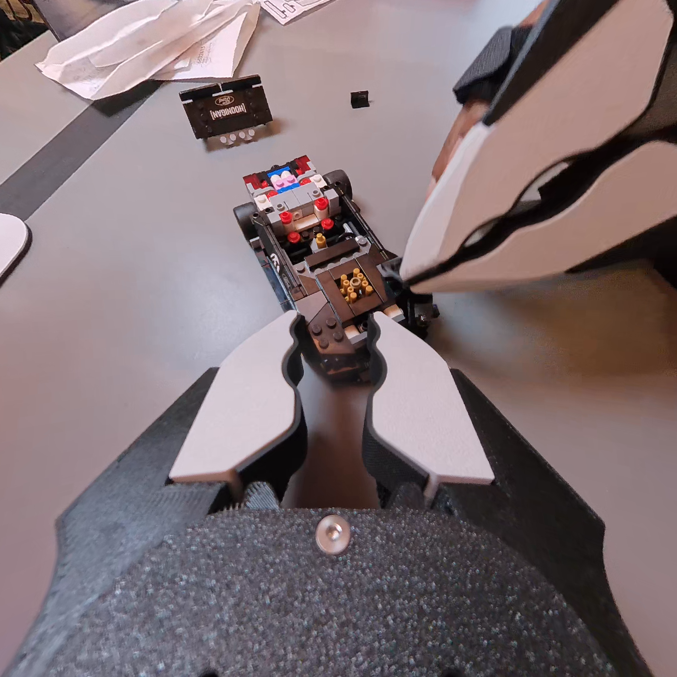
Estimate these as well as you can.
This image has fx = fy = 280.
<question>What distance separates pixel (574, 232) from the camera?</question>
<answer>3.8 inches</answer>
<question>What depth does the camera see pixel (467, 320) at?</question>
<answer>6.9 inches</answer>
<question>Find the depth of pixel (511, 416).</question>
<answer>6.0 inches</answer>
